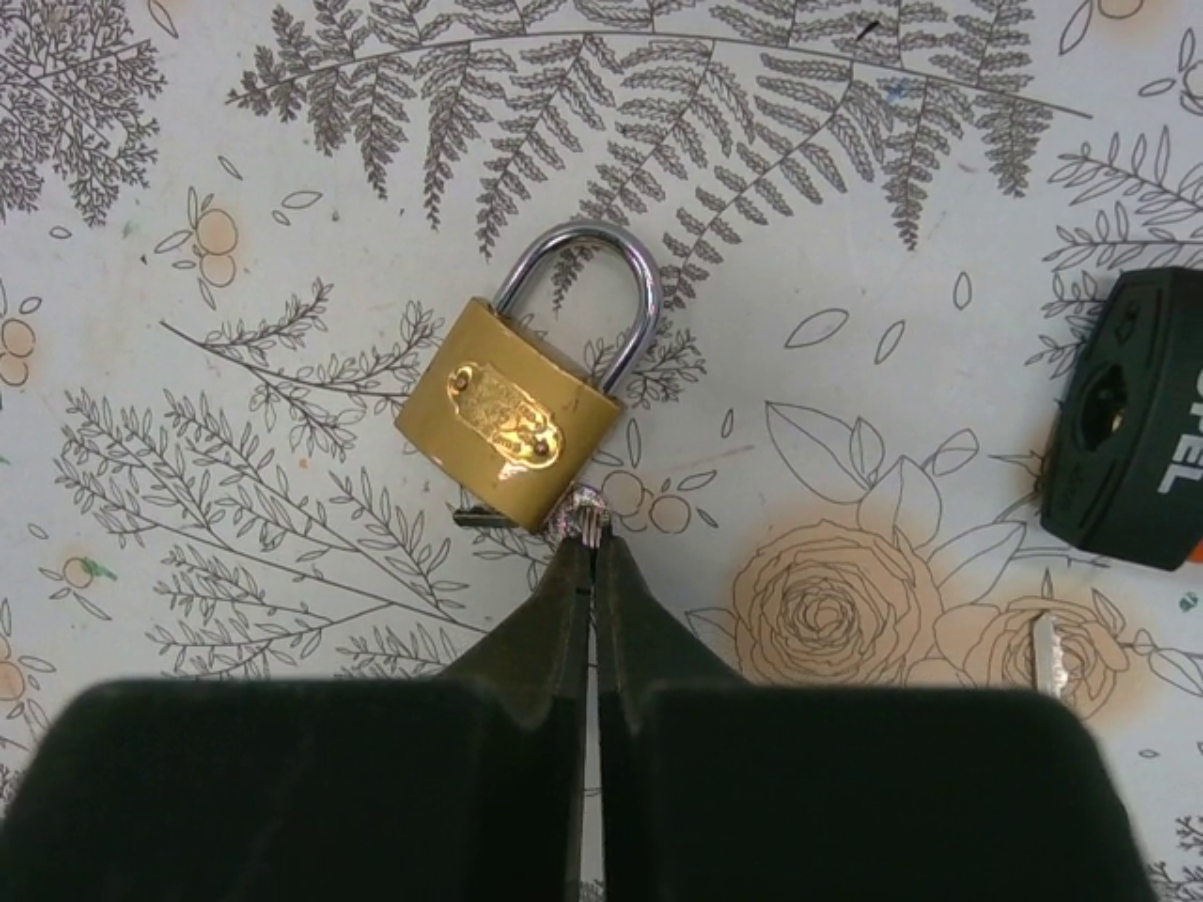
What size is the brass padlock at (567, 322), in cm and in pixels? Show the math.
True span ~ 5.8 cm
Opposite edges: (460, 484), (627, 234)
Span in pixels = sqrt((627 - 460)**2 + (484 - 234)**2) = 301 px
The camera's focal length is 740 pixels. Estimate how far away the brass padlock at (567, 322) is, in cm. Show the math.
Depth = focal length * true span / span in pixels = 740 * 5.8 / 301 = 14.3 cm
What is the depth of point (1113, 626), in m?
0.14
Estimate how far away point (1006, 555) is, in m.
0.14
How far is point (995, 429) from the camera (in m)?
0.14
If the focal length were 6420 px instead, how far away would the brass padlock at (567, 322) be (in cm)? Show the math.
Depth = focal length * true span / span in pixels = 6420 * 5.8 / 301 = 123.7 cm
